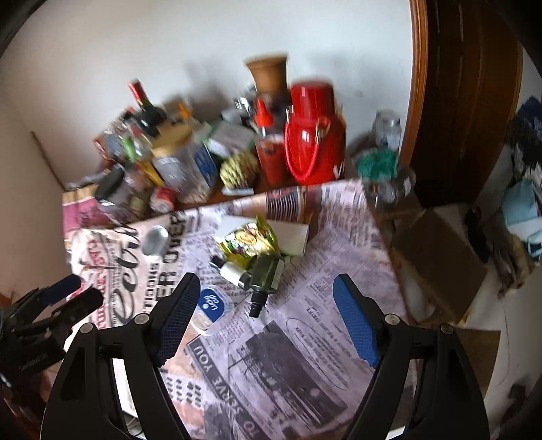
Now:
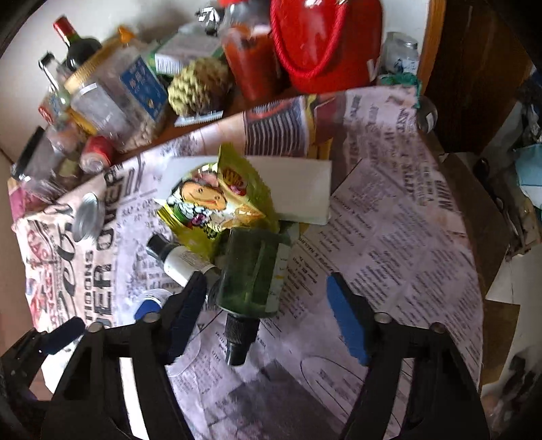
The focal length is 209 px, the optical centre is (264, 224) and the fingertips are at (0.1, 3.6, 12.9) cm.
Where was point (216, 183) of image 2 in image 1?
[254, 233]
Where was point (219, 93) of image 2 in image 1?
[252, 178]
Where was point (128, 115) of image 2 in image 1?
[193, 180]
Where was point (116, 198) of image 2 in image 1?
[179, 232]
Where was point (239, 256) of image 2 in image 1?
[261, 267]
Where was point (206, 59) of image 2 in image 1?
[245, 153]
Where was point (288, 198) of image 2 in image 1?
[285, 242]
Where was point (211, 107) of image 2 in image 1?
[247, 186]
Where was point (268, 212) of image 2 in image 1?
[276, 248]
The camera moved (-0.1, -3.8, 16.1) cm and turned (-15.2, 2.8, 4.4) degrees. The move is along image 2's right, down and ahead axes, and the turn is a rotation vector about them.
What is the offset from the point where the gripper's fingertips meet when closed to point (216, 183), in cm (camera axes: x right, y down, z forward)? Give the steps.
Match in image 1: (254, 233)
Lens distortion: small
Corrected for the turn = (254, 233) rotated by (15.2, -2.8, -4.4) degrees = (242, 178)
Parallax in x = 242 - 216 = 26 px
Pixels from centre = 242 - 264 = -22 px
Depth = (focal length * move right - pixels from centre * move ahead) / parallax = (209 * (-0.1) - (-22) * 16.1) / 26 = (-20.9 - (-354.2)) / 26 = 333.3 / 26 = 12.8 cm
Right of the camera = (x - centre x) * depth / focal length = (216 - 264) * 12.8 / 209 = -2.9 cm
Down from the camera = (y - centre y) * depth / focal length = (183 - 224) * 12.8 / 209 = -2.5 cm
From the fingertips = (right, down, depth) - fingertips = (-2.9, -2.5, 12.8) - (0.1, 3.6, 12.9) = (-3.0, -6.1, -0.1) cm
Between the fingers? no
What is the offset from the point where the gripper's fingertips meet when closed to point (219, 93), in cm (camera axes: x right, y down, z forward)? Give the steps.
Match in image 1: (252, 178)
Lens distortion: too large to triangulate
Estimated depth: about 20.0 cm
Right of the camera: about -5.1 cm
Down from the camera: about -14.9 cm
From the fingertips = (right, down, depth) - fingertips = (-5.1, -14.9, 20.0) - (0.1, 3.6, 12.9) = (-5.2, -18.5, 7.1) cm
Between the fingers? no
